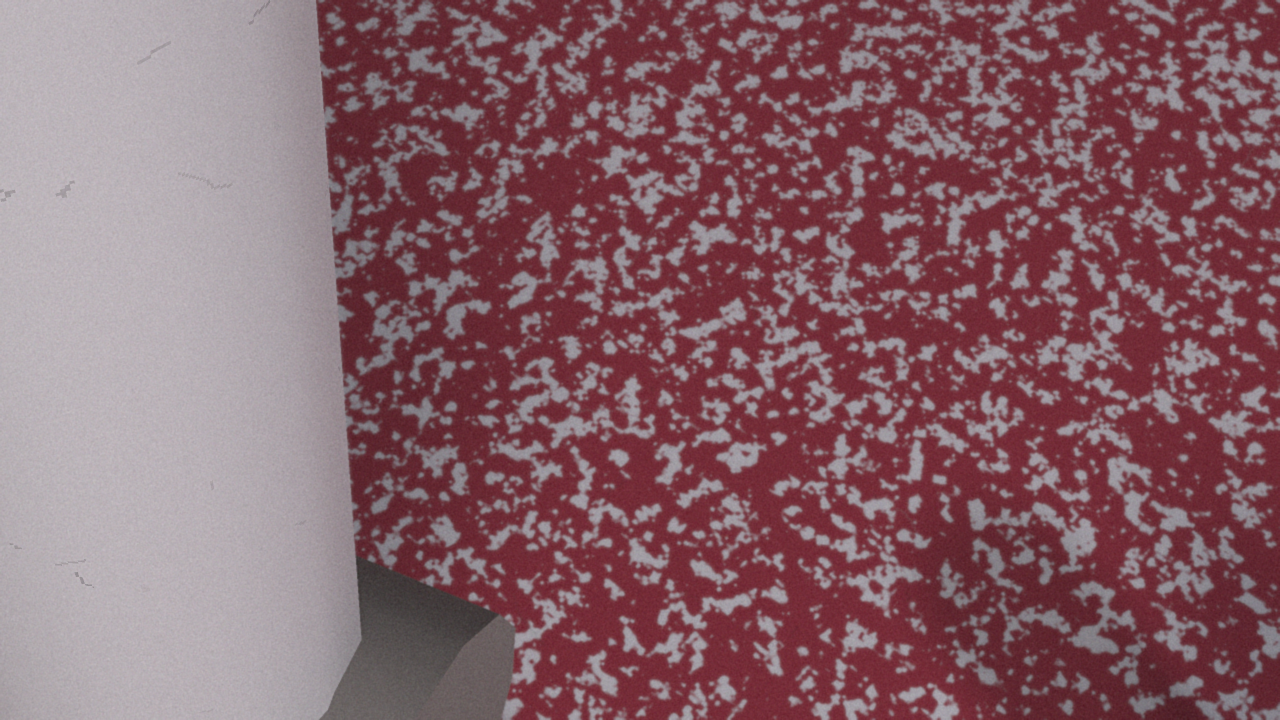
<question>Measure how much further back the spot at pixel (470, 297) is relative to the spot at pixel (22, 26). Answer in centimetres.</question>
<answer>About 44.0 cm.</answer>
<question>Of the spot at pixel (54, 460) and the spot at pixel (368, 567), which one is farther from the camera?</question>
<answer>The spot at pixel (368, 567) is more distant.</answer>
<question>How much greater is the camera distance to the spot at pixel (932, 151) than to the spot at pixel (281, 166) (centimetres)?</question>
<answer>About 43.9 cm further away.</answer>
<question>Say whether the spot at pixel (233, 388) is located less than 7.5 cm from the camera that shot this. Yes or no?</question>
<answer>no</answer>
